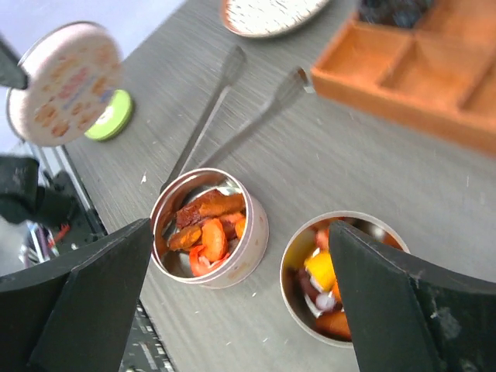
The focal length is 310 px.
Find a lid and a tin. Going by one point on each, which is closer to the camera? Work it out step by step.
Lid: pixel (71, 66), depth: about 26.8 cm
Tin: pixel (195, 182), depth: about 41.0 cm
Comparison: 26.8 < 41.0
Closer: lid
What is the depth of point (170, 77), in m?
0.587
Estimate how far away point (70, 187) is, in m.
0.557
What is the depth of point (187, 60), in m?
0.587
